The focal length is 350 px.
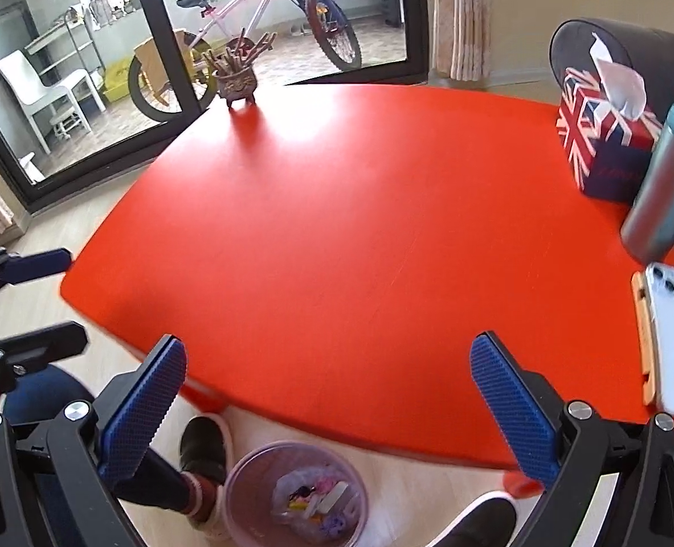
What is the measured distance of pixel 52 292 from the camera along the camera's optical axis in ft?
3.35

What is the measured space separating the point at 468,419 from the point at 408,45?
1.63 metres

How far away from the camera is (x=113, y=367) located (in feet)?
2.65

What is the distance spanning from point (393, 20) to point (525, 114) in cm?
231.0

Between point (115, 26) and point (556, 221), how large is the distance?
3.36 meters

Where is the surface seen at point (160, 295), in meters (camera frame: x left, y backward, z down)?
(0.181, -0.330, 0.026)

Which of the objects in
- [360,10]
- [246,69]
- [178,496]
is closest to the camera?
[178,496]

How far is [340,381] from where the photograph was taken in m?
0.26

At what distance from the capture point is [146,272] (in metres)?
0.35

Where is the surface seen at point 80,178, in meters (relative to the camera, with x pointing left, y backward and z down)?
(1.315, -1.392, -0.455)

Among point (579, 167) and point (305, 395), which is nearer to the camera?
point (305, 395)

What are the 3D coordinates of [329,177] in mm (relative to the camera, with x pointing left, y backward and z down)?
(8, -403, -113)

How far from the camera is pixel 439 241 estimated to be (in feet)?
1.06

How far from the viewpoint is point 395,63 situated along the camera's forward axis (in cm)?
141.6

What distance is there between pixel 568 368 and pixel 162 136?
1.70 meters

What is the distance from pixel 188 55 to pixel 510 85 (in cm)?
156.7

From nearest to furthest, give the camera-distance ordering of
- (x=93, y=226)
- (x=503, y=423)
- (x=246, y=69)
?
1. (x=503, y=423)
2. (x=246, y=69)
3. (x=93, y=226)

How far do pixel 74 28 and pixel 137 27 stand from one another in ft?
1.90

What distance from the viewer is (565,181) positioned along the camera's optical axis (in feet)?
1.13

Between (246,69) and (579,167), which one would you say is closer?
(579,167)

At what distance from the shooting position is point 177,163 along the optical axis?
0.48 m

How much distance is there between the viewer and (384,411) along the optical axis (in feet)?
0.78

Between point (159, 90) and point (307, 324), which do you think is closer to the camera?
point (307, 324)
